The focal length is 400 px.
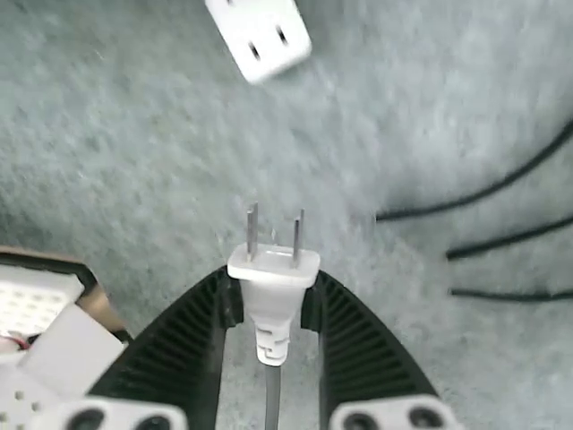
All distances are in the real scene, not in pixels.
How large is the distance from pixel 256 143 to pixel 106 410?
0.145m

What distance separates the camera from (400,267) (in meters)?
0.228

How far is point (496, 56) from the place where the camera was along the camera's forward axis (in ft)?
0.577

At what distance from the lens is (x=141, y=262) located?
0.232m

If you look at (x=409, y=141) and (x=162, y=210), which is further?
(x=162, y=210)

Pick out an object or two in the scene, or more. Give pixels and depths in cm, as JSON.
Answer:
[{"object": "outlet socket", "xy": [257, 35], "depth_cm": 15.6}, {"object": "white two-prong plug", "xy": [273, 262], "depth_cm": 12.2}]

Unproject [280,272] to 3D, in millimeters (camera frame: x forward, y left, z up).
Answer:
(118, 4, -17)

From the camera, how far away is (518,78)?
180 mm

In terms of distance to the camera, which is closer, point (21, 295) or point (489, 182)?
point (489, 182)

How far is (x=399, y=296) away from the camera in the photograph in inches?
9.37

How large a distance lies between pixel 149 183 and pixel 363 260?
12.3 centimetres

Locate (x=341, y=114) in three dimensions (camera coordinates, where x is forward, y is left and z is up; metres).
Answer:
(0.189, -0.022, 0.047)

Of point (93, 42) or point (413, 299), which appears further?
point (413, 299)

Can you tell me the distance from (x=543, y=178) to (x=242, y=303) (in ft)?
0.549

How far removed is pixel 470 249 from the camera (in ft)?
0.723

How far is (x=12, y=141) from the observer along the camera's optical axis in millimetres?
202

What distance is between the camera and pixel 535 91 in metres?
0.182

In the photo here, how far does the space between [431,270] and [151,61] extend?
0.179 metres
